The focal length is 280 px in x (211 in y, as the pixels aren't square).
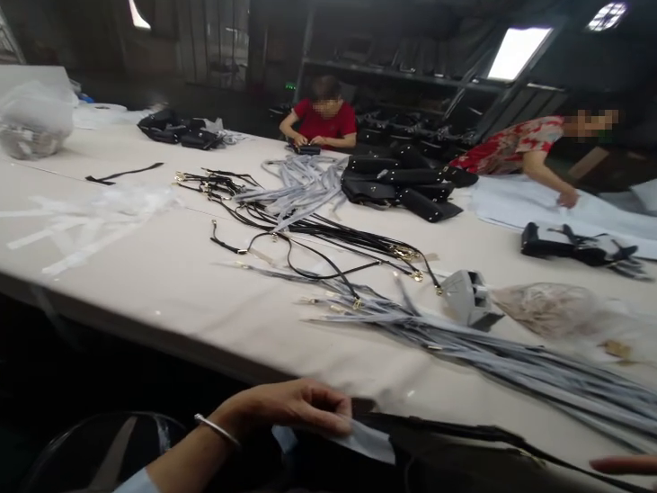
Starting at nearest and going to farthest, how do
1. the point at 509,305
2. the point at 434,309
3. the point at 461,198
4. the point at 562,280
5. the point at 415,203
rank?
the point at 434,309, the point at 509,305, the point at 562,280, the point at 415,203, the point at 461,198

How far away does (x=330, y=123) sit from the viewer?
198.8 cm

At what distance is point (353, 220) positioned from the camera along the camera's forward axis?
3.845 ft

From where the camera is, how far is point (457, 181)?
1705 millimetres

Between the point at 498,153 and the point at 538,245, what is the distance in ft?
3.226

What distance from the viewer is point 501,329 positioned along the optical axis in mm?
797

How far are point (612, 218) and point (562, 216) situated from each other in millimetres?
325

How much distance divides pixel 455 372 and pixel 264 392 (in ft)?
1.653

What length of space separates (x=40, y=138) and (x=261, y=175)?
97.2 centimetres

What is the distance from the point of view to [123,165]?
1169 millimetres

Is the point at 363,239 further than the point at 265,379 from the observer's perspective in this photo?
Yes

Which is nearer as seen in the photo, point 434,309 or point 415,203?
point 434,309

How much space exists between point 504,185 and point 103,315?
2187mm

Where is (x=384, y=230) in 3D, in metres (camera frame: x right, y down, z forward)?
(0.204, -0.078, 1.138)

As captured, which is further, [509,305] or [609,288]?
[609,288]

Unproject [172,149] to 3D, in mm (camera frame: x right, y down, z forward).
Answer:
(-866, -709, 1457)

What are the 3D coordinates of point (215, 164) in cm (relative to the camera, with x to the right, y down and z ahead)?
(-58.2, -55.1, 137.1)

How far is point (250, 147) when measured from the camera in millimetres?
1720

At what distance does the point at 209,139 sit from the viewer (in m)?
1.574

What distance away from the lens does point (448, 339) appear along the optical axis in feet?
2.303

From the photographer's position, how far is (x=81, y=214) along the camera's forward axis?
0.807 meters

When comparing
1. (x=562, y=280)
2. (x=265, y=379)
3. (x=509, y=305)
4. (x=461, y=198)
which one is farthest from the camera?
(x=461, y=198)

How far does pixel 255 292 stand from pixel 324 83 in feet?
5.667
